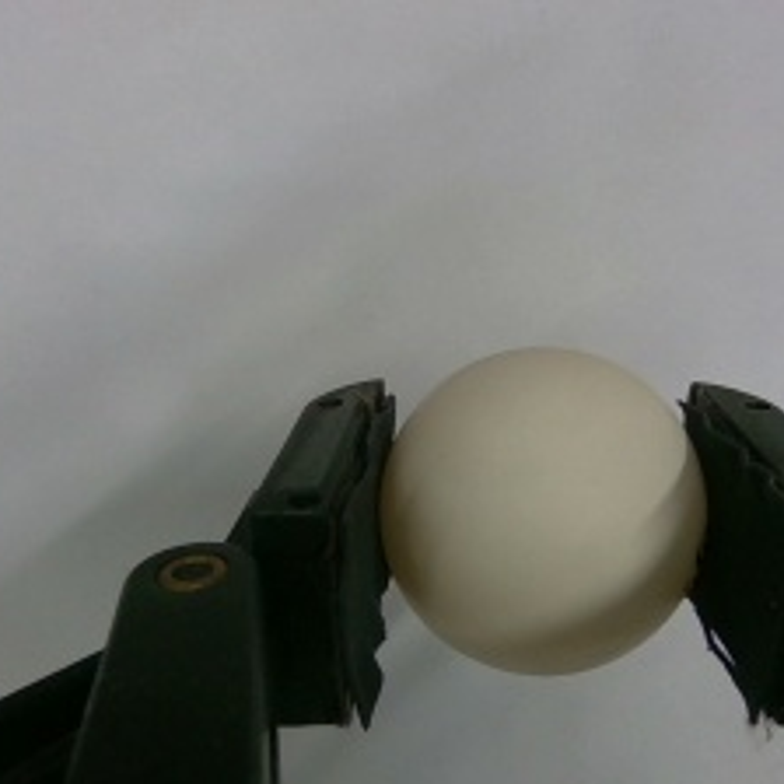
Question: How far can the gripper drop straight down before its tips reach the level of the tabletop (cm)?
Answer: 4.9

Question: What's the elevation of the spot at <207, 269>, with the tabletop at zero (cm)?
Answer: 0.0

